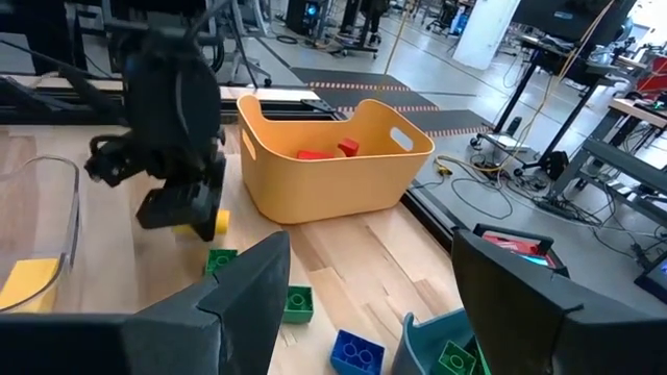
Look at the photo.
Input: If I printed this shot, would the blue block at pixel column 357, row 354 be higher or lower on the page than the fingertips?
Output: lower
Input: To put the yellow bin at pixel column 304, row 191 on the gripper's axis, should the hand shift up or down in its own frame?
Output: down
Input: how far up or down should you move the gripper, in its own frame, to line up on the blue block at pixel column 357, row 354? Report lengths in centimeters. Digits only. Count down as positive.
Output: 20.0
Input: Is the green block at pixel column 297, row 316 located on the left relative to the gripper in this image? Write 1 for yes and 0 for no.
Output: 1
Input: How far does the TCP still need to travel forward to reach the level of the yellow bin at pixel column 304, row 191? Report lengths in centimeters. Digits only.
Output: 28.8
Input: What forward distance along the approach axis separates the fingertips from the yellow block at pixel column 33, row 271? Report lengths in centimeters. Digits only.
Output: 14.8
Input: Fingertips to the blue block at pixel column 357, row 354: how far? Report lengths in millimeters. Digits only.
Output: 246
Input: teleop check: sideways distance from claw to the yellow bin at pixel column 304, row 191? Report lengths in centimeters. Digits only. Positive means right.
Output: -5.1
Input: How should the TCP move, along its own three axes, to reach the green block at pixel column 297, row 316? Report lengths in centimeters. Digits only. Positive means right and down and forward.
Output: (-5.1, 18.2, 17.5)
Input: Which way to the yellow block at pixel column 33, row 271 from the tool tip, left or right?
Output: left
